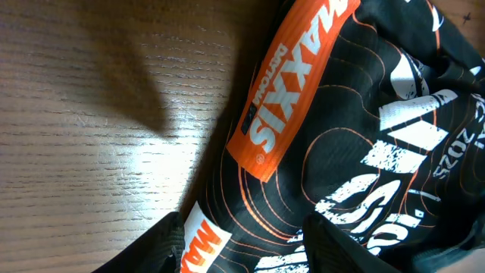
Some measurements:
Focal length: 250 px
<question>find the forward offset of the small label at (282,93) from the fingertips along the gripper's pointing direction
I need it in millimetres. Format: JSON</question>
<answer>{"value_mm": 12}</answer>
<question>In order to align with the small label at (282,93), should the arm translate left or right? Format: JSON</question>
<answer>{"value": "right"}</answer>
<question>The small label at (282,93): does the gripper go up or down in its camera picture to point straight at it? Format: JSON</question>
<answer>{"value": "up"}</answer>
